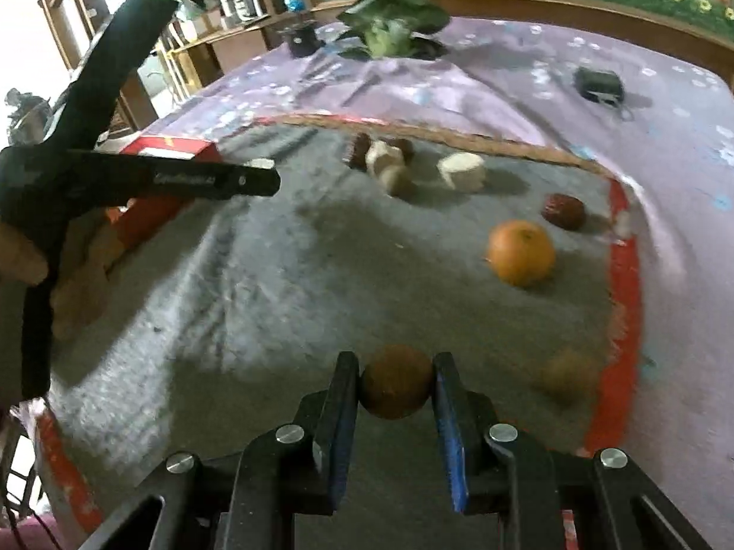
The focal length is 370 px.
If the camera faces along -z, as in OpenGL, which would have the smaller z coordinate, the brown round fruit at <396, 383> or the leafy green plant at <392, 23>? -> the leafy green plant
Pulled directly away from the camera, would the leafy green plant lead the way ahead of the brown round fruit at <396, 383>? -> yes
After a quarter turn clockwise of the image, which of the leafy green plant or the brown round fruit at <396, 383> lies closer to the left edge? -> the brown round fruit
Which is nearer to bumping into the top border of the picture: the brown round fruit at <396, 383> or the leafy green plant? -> the leafy green plant
